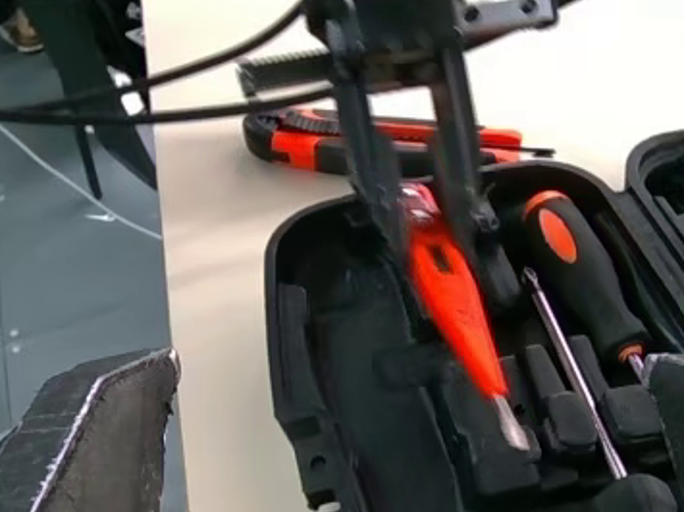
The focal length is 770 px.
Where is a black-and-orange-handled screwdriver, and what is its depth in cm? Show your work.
Location: (571, 258)
Edge pixels: (563, 301), (613, 268)
Apparent size = √((613 - 563)² + (301 - 268)²) = 60 px
Physical size ≈ 2.1 cm
Distance from the camera = focal length × physical size / apparent size = 770 × 2.1 / 60 = 26.9 cm
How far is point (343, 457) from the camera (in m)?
0.232
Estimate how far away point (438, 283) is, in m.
0.253
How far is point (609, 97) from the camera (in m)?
0.394
